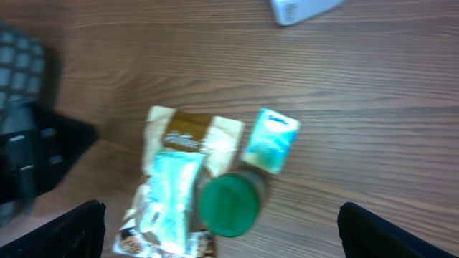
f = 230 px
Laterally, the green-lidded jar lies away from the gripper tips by 0.4 centimeters right.
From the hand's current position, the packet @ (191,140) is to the left.
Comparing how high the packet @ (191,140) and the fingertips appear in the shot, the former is higher.
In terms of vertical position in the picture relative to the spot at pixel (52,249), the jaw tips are further up.
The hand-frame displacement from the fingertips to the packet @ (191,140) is 5.1 centimeters left, 8.0 centimeters down and 21.8 centimeters forward.
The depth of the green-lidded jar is 24.7 centimeters.
